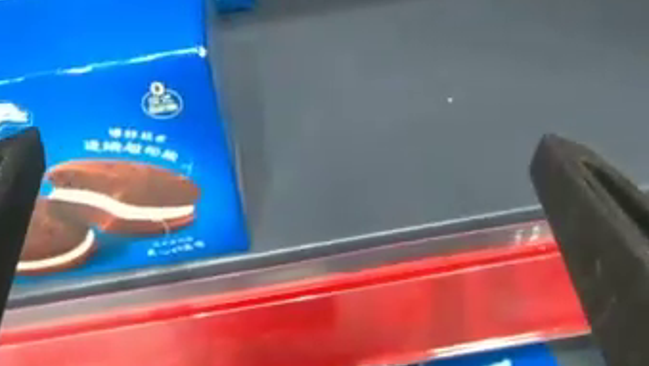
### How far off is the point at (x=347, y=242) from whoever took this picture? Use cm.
About 20.8 centimetres

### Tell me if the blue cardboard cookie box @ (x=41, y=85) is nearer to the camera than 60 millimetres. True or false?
False

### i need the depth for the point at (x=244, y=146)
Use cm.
About 23.4 centimetres

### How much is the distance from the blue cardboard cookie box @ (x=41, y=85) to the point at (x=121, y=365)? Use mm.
About 102 millimetres

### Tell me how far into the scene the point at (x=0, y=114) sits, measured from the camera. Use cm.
About 14.2 centimetres

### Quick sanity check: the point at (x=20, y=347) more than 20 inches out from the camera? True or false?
False

